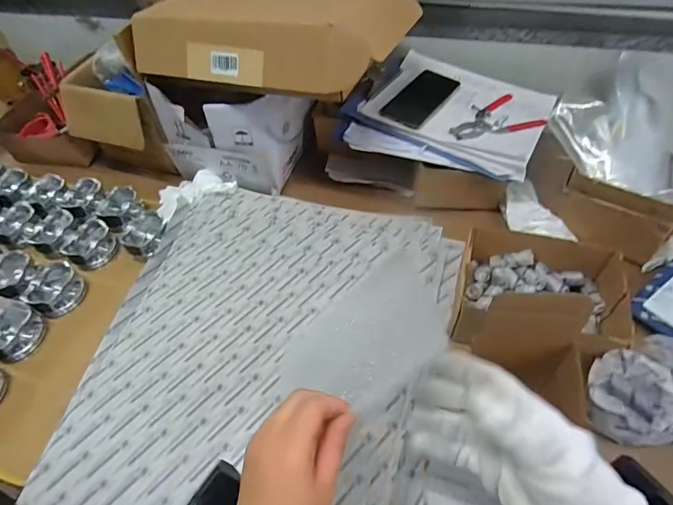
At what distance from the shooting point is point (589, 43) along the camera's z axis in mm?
746

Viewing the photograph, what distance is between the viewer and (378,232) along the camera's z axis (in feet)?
2.341

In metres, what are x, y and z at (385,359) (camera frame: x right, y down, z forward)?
(0.065, 0.144, 0.556)

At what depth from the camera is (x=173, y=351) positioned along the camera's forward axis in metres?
0.592

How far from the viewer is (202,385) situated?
1.830ft

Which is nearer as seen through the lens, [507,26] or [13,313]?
[13,313]

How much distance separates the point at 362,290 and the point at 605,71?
21.91 inches

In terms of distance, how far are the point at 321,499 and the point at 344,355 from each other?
0.295 meters

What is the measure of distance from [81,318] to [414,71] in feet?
2.439

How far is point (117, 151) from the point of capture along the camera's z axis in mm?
922

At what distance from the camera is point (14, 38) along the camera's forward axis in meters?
1.055

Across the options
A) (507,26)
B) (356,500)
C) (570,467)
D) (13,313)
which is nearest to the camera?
(570,467)

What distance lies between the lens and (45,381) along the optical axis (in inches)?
24.07

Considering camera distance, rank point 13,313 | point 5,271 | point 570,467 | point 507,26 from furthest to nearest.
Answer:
point 507,26, point 5,271, point 13,313, point 570,467

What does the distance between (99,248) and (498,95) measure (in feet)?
2.546

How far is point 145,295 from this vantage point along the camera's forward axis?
2.132ft

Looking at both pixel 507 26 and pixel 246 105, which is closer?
pixel 246 105

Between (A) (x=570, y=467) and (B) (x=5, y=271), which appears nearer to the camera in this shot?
(A) (x=570, y=467)

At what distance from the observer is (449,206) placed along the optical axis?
75.4 cm

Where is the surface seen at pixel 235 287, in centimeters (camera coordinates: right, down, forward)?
(-16.4, 5.7, 65.8)

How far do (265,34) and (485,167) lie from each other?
39.0cm

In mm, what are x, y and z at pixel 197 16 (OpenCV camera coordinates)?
(-209, -353, 608)

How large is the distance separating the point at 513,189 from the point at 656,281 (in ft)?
0.818
